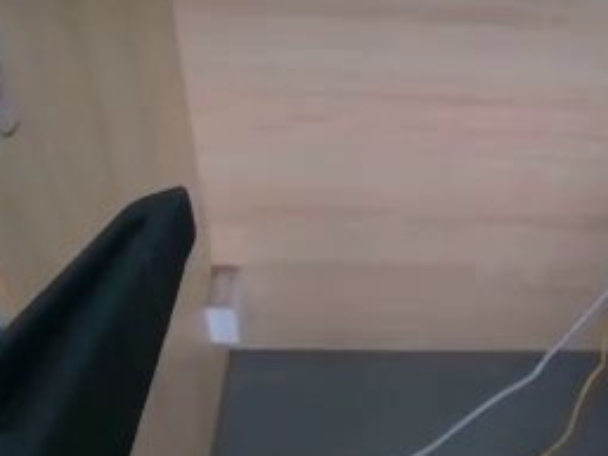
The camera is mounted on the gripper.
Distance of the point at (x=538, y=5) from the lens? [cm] 88.0 centimetres.
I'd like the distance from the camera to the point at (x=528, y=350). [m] 1.328 metres.
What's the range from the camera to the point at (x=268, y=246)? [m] 1.184 metres.
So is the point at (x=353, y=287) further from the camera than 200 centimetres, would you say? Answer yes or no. No.
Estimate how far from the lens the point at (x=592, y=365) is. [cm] 129.4 centimetres.
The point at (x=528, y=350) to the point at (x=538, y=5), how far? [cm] 66.2 centimetres.
